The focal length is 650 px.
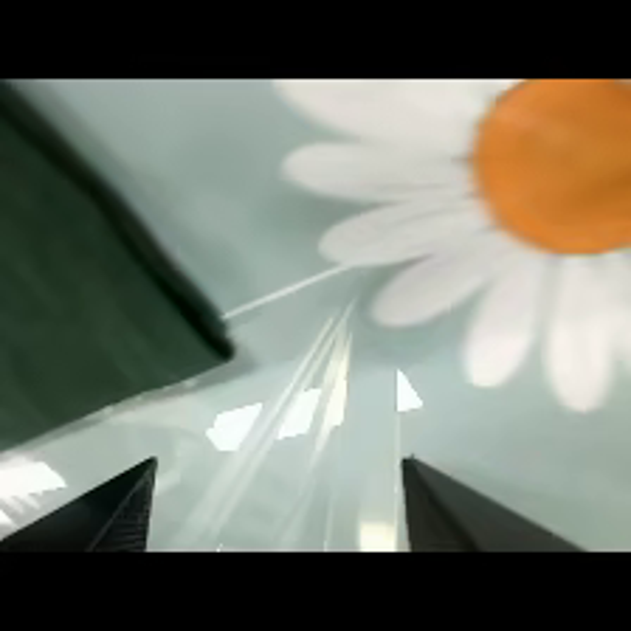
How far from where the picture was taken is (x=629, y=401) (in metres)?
0.167

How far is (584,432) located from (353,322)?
0.070 meters

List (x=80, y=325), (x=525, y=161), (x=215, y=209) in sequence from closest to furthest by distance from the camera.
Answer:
(x=525, y=161) < (x=215, y=209) < (x=80, y=325)

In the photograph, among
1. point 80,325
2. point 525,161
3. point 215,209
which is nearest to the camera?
point 525,161

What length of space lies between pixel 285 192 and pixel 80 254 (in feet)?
0.272

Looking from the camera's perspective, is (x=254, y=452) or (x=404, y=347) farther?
(x=254, y=452)

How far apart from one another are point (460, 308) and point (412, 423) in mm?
52

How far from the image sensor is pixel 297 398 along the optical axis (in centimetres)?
21.9

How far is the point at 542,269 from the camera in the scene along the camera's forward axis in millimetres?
151

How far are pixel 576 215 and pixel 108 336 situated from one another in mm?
160

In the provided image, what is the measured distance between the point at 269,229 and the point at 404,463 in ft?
0.266

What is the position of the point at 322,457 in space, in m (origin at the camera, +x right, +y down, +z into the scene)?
(0.018, 0.039, 0.235)

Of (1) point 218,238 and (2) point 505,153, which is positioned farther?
(1) point 218,238

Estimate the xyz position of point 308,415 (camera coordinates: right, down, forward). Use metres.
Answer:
(0.012, 0.022, 0.223)

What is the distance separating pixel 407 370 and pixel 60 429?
175 mm

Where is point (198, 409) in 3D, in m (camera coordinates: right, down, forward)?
(-0.029, 0.022, 0.245)

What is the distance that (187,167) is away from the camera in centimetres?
17.3

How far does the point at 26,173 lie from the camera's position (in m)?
0.200

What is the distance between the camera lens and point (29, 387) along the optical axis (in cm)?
27.9

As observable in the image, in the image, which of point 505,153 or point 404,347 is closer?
point 505,153

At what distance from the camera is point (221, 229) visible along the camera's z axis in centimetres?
18.1

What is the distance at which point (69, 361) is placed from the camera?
256mm

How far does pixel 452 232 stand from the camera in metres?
0.152
